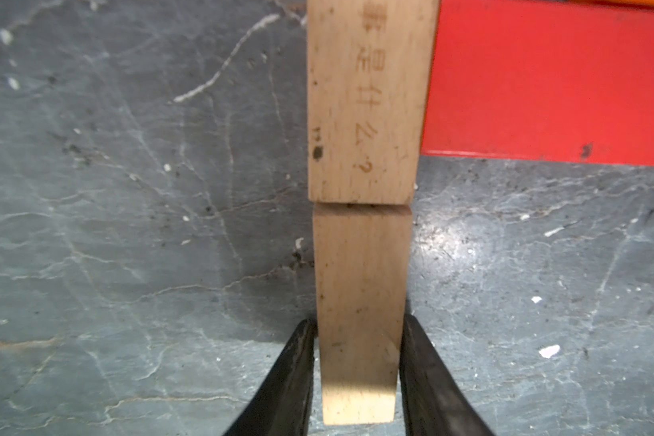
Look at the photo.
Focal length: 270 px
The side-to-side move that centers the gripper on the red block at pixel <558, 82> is 41 mm to the right.
